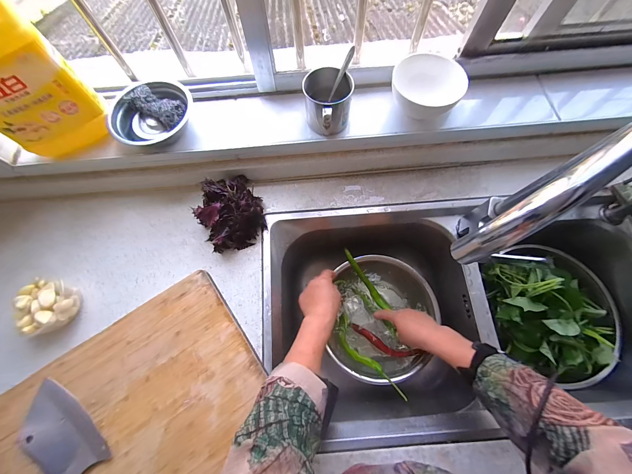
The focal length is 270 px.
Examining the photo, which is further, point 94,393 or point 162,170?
point 162,170

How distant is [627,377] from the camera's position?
19.52 inches

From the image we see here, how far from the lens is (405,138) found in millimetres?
506

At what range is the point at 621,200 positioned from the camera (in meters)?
0.515

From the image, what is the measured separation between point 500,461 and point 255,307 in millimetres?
441

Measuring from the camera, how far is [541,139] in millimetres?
516

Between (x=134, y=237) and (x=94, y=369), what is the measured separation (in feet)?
0.758

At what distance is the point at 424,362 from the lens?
54.5 cm

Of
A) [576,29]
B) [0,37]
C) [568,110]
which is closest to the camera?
[0,37]

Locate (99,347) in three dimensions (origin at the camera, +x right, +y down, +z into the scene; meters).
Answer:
(-0.348, 0.178, 0.433)

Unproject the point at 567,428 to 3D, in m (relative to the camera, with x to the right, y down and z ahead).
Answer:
(0.266, 0.203, 0.285)

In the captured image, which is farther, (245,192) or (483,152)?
(483,152)

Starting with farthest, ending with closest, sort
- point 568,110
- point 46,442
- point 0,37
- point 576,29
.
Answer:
point 568,110, point 576,29, point 46,442, point 0,37

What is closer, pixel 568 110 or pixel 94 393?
pixel 94 393

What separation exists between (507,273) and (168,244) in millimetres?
710

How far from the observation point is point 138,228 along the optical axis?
53.8cm

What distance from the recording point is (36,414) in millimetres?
407

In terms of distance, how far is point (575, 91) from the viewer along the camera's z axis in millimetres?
647

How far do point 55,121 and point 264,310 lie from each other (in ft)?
1.494

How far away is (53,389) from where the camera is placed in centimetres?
42.6

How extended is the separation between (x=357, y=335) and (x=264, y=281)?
0.245 meters

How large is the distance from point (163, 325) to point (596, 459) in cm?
55.6

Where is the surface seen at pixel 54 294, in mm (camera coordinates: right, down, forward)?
(-434, 96, 445)
